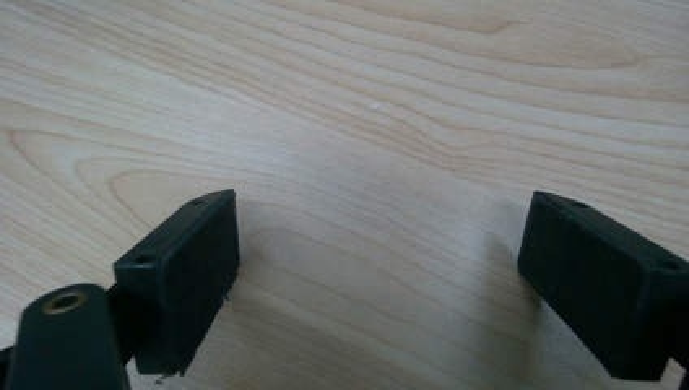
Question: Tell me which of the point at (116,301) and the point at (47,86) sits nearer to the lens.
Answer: the point at (116,301)

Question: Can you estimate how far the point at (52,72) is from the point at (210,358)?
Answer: approx. 130 millimeters

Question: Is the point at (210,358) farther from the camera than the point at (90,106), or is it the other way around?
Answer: the point at (90,106)

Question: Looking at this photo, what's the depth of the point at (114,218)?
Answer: approx. 109 millimeters

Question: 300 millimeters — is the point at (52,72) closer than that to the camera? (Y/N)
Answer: Y

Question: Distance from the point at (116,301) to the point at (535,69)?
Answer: approx. 154 millimeters

